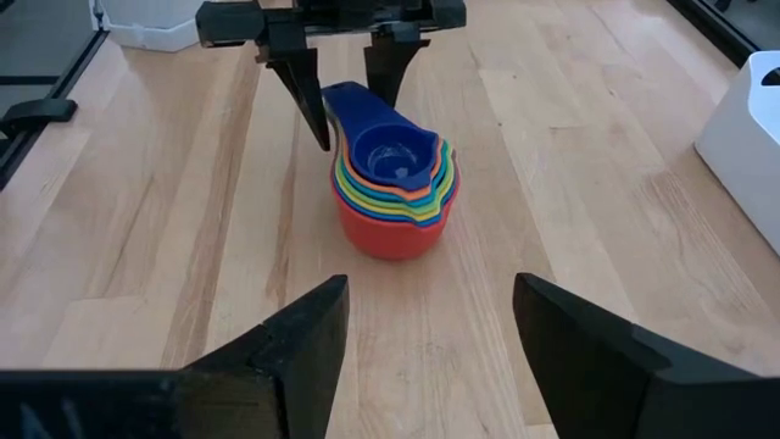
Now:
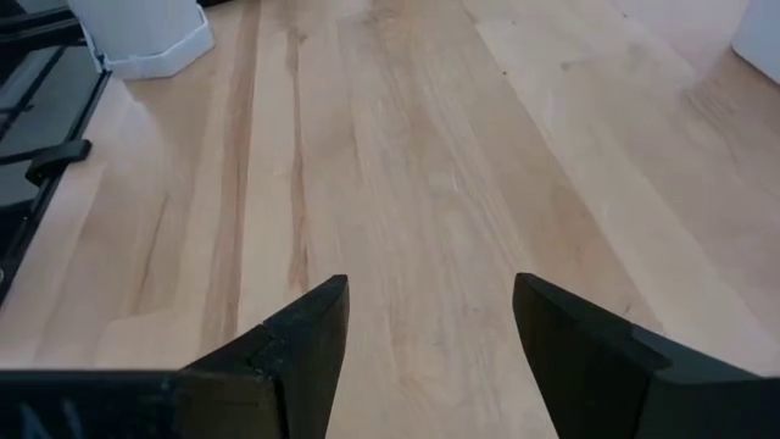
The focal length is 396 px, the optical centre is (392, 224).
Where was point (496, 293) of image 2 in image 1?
[460, 335]
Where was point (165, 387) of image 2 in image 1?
on the gripper
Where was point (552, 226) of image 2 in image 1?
hidden
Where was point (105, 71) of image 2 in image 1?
[102, 30]
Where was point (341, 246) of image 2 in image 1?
[323, 264]
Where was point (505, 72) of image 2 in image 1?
[499, 123]
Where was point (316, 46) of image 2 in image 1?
[325, 56]
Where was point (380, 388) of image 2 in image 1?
[341, 408]
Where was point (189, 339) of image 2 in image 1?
[158, 331]
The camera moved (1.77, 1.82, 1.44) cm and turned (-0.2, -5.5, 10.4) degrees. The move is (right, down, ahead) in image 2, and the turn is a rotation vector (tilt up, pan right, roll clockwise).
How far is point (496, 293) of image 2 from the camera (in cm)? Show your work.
Match in image 1: (460, 335)
Lens distortion: small
Corrected for the turn = (460, 335) rotated by (0.2, 5.5, -10.4) degrees = (519, 318)
Parallax in y = 318 - 293 = 25 px
Pixels from centre = 318 - 224 = 94 px
Depth = (focal length * move down - pixels from centre * move ahead) / parallax = (396 * 1.82 - 94 * 1.44) / 25 = (720.72 - 135.36) / 25 = 585.36 / 25 = 23.4 cm
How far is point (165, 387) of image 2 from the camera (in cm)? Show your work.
Match in image 1: it moves with the camera, so can't triangulate
Depth by eye: about 3.5 cm
